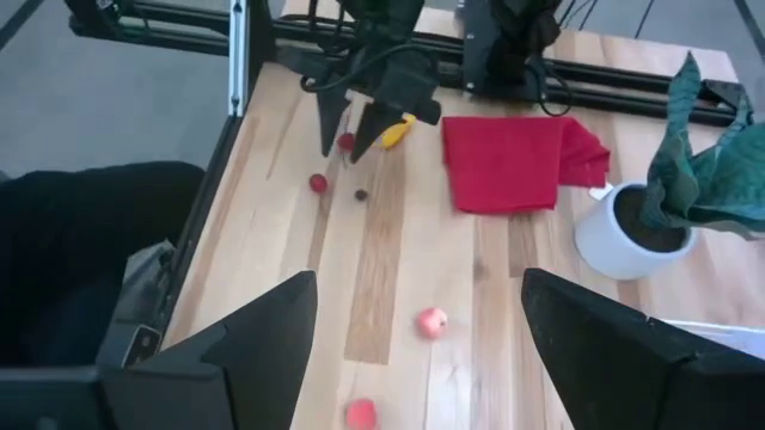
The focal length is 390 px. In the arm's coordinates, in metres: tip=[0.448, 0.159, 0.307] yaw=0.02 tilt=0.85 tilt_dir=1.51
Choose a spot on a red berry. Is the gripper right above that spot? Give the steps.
Red berry: pixel (317, 183)
Spot straight below the gripper: (366, 381)
Offset right in the picture ≈ -0.066 m
Offset up in the picture ≈ 0.224 m
Picture right, in the arm's axes = (cos(yaw), sin(yaw)) = (cos(0.02), sin(0.02)) = (1.000, 0.020)
Picture up, in the arm's axes = (-sin(yaw), cos(yaw)) = (-0.020, 1.000)
Move = offset right × picture right + offset up × picture up = -0.066 × (1.000, 0.020) + 0.224 × (-0.020, 1.000) = (-0.070, 0.223) m
Goal = tip + move = (0.448, 0.159) + (-0.070, 0.223) = (0.378, 0.382) m
Length of the move = √((-0.070)² + 0.223²) = 0.234 m
Lined up (within 0.02 m)? 0.234 ≥ 0.02, so no
